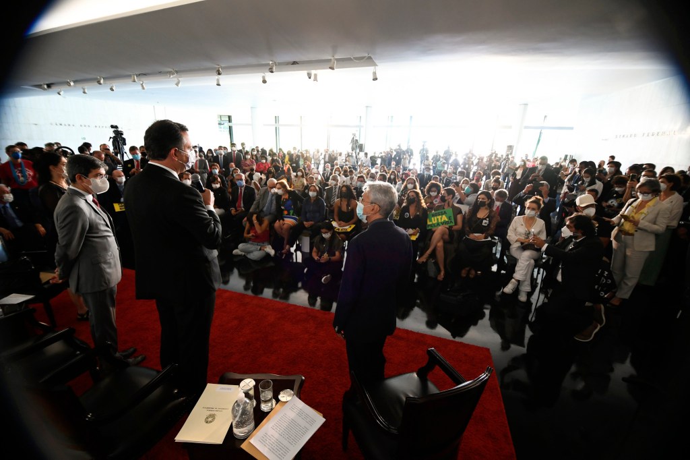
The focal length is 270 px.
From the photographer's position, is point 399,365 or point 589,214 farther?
point 589,214

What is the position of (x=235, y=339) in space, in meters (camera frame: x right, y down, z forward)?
(-1.12, 1.12, 2.72)

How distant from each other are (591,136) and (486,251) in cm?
892

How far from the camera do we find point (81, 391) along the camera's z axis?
6.95ft

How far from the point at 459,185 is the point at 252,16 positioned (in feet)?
16.8

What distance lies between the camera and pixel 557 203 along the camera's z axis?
8.01 m

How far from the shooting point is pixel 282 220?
500cm

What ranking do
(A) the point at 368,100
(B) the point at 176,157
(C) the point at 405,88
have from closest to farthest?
(B) the point at 176,157, (C) the point at 405,88, (A) the point at 368,100

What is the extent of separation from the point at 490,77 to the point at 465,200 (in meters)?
3.69

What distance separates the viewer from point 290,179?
28.0 feet

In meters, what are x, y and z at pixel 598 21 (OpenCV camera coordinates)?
(3.04, -2.50, 3.19)

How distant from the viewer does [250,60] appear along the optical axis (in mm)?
5527

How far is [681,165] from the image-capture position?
194 inches

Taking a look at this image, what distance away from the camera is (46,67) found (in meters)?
6.28

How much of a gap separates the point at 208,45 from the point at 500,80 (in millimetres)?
6938

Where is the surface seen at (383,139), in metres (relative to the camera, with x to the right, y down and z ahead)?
(2.60, -6.14, 18.16)

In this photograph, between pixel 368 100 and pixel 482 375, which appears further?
pixel 368 100

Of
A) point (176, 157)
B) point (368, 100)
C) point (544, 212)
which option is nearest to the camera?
point (176, 157)

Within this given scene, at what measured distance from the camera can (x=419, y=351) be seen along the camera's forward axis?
264 cm

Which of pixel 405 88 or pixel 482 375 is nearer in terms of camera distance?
pixel 482 375

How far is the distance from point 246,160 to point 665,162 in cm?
1161

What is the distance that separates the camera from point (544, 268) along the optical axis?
12.5 feet

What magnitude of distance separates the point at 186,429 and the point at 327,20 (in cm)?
441
